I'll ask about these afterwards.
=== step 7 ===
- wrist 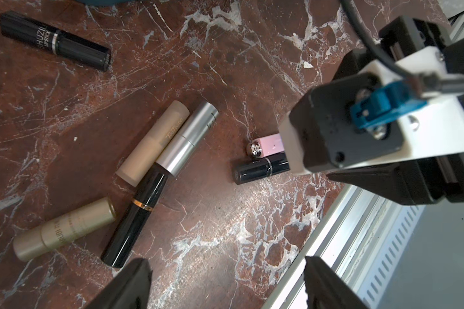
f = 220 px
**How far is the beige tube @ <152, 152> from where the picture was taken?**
7.6 in

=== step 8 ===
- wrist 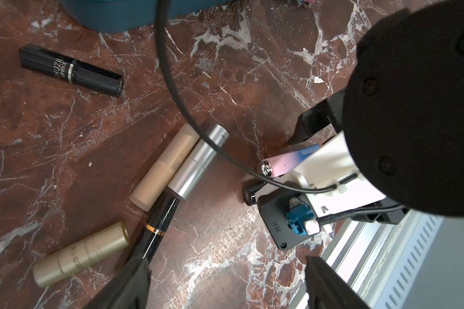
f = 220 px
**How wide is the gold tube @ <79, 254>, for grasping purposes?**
0.8 in

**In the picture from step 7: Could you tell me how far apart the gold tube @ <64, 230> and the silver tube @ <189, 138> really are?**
4.6 in

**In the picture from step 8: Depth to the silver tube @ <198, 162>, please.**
8.0 in

